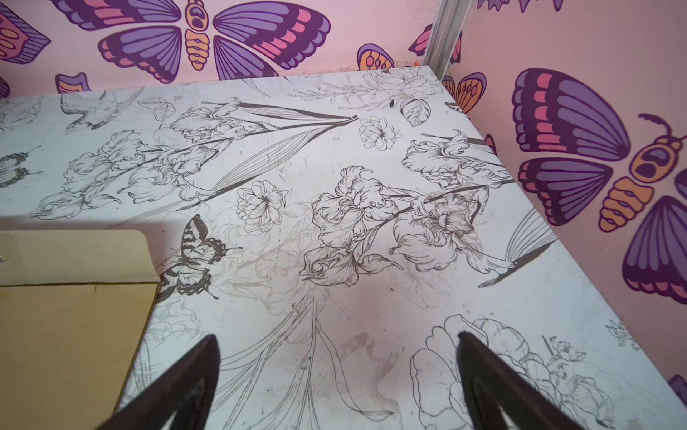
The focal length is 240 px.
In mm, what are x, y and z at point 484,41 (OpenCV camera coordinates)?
(220, -235, 360)

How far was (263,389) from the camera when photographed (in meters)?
0.171

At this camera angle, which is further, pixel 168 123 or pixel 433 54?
pixel 433 54

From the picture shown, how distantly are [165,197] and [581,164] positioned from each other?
0.442 metres

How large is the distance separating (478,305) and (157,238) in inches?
11.78

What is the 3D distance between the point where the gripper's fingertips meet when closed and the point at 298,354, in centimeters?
10.6

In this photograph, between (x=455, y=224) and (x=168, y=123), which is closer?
(x=455, y=224)

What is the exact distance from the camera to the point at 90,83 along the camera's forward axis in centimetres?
38.1

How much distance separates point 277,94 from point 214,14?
0.133 meters

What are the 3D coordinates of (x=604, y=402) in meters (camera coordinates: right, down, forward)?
(0.190, 0.127, 0.171)

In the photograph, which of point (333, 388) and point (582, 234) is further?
point (582, 234)

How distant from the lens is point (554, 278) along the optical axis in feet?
0.724

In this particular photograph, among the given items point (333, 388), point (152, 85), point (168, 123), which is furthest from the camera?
point (152, 85)

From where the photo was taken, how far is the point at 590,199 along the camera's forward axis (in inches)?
9.87

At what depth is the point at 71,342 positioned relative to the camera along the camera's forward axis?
182 mm

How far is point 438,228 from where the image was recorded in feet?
0.810

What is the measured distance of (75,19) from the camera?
0.323 meters

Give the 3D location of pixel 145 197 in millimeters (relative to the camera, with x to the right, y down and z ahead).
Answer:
(-205, -13, 258)

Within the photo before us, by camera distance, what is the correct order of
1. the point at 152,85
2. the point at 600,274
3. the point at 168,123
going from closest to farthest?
the point at 600,274
the point at 168,123
the point at 152,85

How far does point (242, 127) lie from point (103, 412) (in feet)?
0.931

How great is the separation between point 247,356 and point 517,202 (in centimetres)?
30.2

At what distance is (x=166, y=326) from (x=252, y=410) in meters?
0.091

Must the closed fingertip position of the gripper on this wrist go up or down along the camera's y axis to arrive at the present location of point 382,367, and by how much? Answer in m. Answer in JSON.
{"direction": "down", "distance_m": 0.058}

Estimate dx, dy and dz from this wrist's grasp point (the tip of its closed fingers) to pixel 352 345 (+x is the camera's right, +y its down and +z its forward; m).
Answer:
(0.011, 0.047, 0.091)

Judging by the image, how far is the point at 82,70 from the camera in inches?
14.42

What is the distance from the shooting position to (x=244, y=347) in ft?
0.606

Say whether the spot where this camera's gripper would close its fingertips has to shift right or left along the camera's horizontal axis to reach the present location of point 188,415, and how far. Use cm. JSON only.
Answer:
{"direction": "left", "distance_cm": 5.0}
